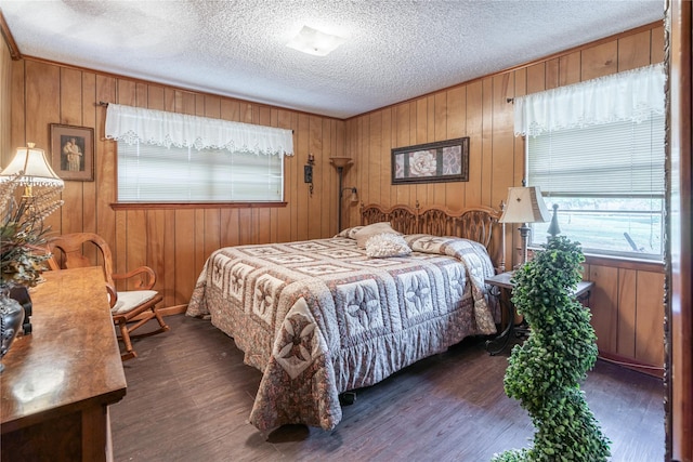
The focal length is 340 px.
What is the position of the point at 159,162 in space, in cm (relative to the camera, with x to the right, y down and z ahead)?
(-199, -73, 366)

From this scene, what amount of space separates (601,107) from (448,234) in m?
1.71

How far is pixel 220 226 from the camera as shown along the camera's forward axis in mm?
4051

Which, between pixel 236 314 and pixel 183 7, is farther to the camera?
pixel 236 314

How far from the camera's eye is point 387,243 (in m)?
2.98

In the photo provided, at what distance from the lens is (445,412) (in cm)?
200

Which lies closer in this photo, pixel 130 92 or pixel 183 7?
pixel 183 7

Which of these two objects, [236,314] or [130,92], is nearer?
[236,314]

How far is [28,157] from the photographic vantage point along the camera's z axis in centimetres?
228

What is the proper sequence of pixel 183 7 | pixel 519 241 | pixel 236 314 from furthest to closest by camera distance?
pixel 519 241
pixel 236 314
pixel 183 7

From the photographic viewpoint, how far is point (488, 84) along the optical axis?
336cm

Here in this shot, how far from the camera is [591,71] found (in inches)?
106

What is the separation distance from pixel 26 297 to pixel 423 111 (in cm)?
382

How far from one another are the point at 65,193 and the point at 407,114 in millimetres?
3667

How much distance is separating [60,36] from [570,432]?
13.1 feet

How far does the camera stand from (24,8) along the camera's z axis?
2.22m

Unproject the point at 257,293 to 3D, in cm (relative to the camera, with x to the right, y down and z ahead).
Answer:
(-61, 43, 235)

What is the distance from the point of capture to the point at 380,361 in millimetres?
2162

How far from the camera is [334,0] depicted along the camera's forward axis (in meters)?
2.13

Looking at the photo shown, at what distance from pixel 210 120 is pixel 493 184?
312cm

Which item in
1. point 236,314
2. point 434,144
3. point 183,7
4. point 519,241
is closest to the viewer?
point 183,7

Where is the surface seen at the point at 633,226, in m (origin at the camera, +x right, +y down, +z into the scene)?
(2.14, -0.03, 2.55)

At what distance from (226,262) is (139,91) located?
6.73 ft
